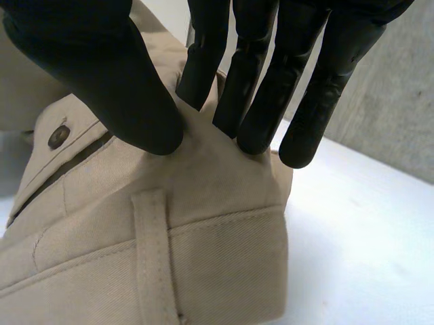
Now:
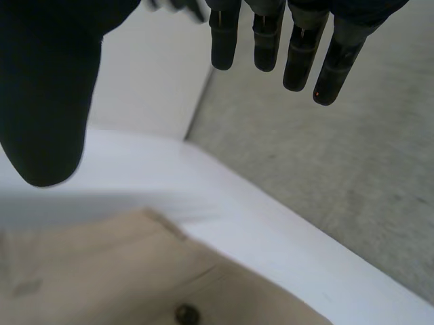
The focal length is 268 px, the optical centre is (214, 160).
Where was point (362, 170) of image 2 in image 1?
[378, 71]
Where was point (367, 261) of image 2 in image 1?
[388, 164]
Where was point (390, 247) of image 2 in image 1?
[411, 147]
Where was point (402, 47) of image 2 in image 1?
out of view
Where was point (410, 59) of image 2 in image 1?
out of view
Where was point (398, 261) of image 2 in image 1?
[420, 159]
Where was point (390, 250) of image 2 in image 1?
[411, 149]
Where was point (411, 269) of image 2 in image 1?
out of view
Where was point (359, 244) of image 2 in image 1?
[379, 150]
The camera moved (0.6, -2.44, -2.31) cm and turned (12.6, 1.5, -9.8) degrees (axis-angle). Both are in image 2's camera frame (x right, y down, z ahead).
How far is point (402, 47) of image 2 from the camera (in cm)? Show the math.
Same point in image 1: out of view, so can't triangulate
Depth ≈ 55.6 cm
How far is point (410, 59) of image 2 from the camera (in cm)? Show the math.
Same point in image 1: out of view, so can't triangulate
Depth ≈ 54.5 cm
